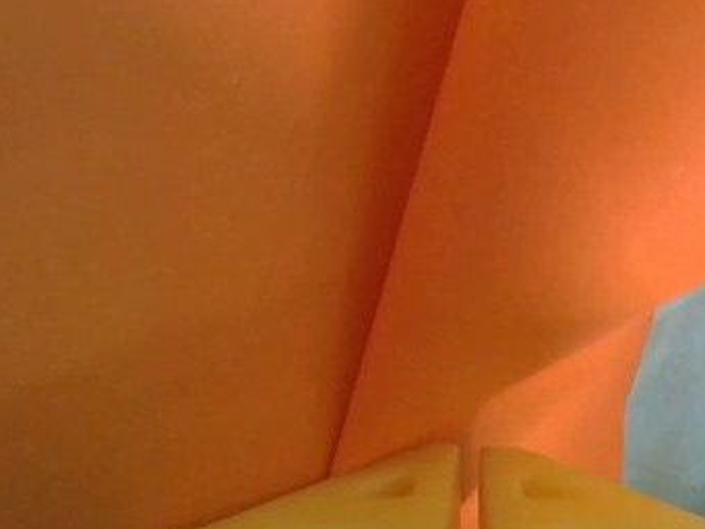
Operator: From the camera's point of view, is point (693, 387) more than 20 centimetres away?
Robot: No
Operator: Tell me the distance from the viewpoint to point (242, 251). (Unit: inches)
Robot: 2.7 inches
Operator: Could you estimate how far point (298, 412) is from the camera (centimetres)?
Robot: 7.9 centimetres
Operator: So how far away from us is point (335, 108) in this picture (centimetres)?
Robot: 7.0 centimetres
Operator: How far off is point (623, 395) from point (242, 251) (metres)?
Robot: 0.068 metres
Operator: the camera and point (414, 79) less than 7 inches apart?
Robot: Yes
